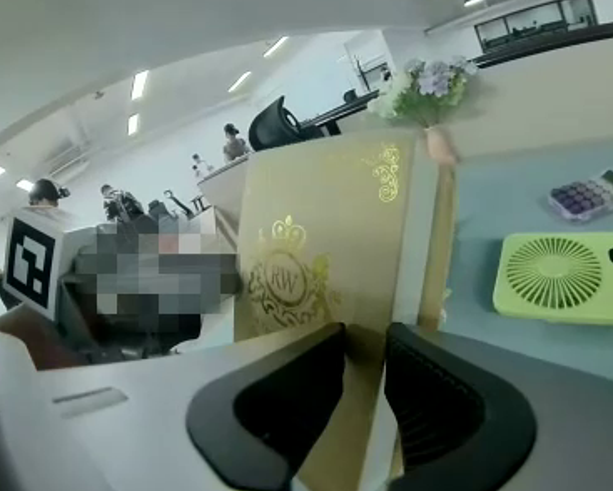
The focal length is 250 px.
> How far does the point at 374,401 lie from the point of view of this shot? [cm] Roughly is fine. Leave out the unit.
11
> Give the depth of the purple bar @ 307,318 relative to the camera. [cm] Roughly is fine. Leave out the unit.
Purple bar not found
